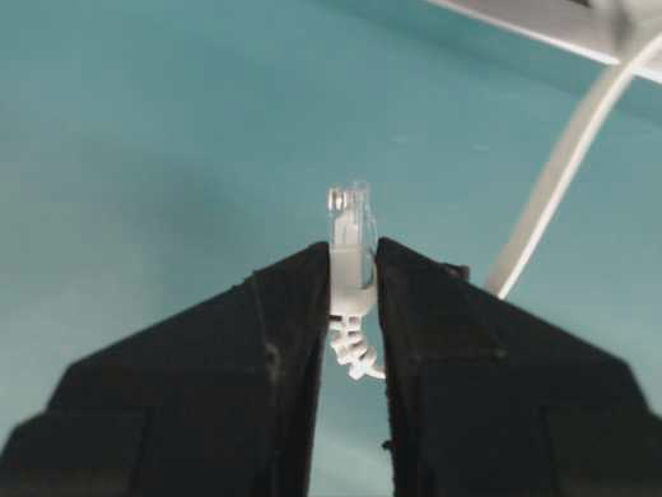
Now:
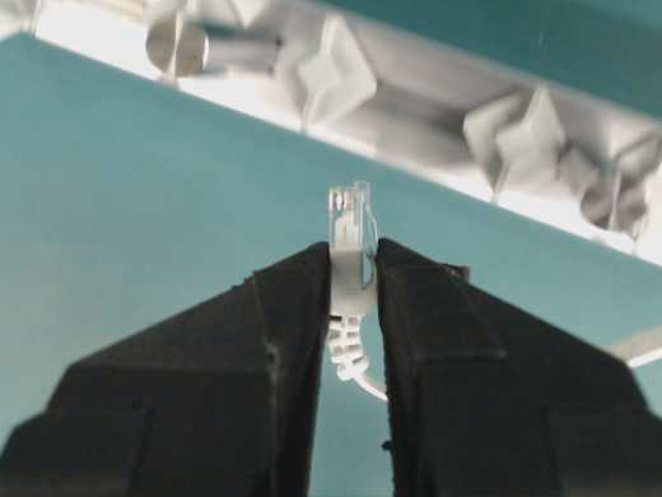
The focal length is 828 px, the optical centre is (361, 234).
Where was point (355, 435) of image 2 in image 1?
[197, 219]
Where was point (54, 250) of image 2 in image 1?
out of view
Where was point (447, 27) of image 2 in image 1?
out of view
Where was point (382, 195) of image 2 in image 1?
out of view
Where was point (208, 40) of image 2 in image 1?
out of view
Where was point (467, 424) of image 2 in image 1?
on the gripper
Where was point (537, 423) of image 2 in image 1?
on the gripper
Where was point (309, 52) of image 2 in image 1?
out of view
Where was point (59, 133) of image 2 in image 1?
out of view
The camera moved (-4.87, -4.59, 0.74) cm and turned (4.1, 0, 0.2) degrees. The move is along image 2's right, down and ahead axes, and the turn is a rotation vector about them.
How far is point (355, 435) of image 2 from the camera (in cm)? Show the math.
Match in image 1: (197, 219)
Lens distortion: small
With the camera's turn undone = (197, 219) rotated by (-4.1, 0, -0.2) degrees = (197, 279)
Shift in x = 197 - 355 = -158 px
Pixels from centre = 197 - 361 = -164 px
Depth = (focal length * move right - pixels from centre * move ahead) / shift = (828 * (-4.87) - (-164) * 0.74) / (-158) = (-4032.36 - (-121.36)) / (-158) = -3911 / (-158) = 24.8 cm
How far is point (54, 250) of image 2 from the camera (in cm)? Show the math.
Match in image 1: out of view, so can't triangulate
Depth ≈ 25.1 cm
